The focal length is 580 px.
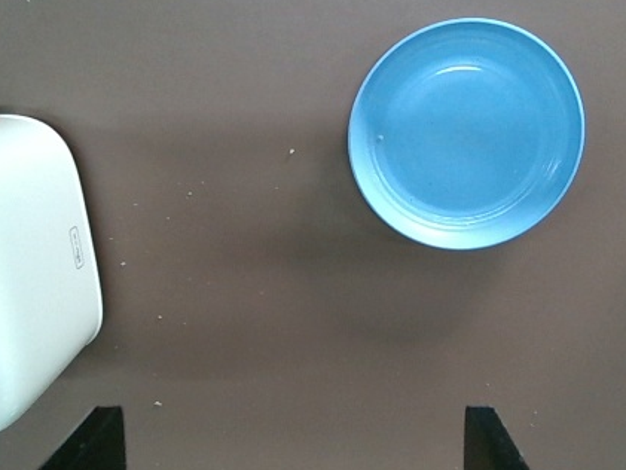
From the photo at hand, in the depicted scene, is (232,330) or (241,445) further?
(241,445)

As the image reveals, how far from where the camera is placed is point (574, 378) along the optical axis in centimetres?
57.7

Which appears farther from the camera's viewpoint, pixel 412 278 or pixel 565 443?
pixel 565 443

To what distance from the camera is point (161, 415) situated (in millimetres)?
623

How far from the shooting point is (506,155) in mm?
497

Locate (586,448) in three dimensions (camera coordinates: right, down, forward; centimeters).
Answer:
(28.7, 22.3, 60.4)

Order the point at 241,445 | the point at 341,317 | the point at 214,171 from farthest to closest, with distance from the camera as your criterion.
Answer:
the point at 241,445
the point at 341,317
the point at 214,171

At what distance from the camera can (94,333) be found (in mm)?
567

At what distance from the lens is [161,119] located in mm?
515

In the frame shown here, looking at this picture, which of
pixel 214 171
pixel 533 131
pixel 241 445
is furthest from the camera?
pixel 241 445

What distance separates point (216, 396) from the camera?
61.1 cm

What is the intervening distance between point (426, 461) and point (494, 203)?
0.966ft

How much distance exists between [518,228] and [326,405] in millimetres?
267

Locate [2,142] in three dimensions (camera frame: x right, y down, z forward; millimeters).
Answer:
(-240, -72, 447)

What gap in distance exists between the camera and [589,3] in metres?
0.457

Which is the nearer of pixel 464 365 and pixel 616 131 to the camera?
pixel 616 131

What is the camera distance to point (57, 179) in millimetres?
489

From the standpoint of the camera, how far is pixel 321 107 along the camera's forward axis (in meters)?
0.502

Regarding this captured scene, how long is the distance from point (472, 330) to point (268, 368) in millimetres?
207

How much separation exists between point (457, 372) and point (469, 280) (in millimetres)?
101

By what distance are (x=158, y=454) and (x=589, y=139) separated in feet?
1.776

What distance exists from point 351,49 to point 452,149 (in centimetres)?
12.4

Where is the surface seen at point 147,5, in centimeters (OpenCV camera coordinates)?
(-14.0, -19.6, 48.2)
